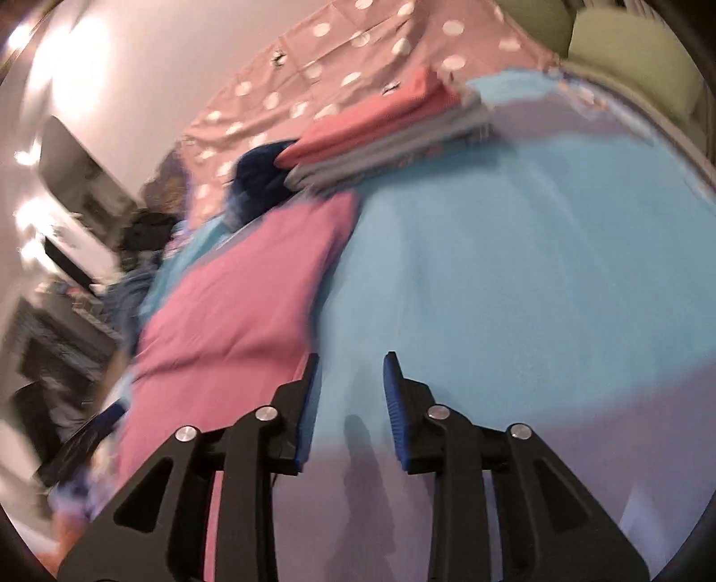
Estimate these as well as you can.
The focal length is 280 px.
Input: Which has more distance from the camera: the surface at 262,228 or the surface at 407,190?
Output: The surface at 262,228, it's more distant.
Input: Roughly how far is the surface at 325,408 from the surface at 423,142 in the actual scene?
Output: Around 10.4 in.
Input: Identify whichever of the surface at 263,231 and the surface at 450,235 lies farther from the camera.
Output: The surface at 263,231 is further.
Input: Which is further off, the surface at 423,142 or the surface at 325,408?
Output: The surface at 423,142 lies farther out.
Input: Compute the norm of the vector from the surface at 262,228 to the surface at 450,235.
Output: About 10.4 in.
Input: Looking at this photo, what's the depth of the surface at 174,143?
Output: Approximately 44.6 in.
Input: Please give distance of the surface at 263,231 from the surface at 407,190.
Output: About 7.9 in.
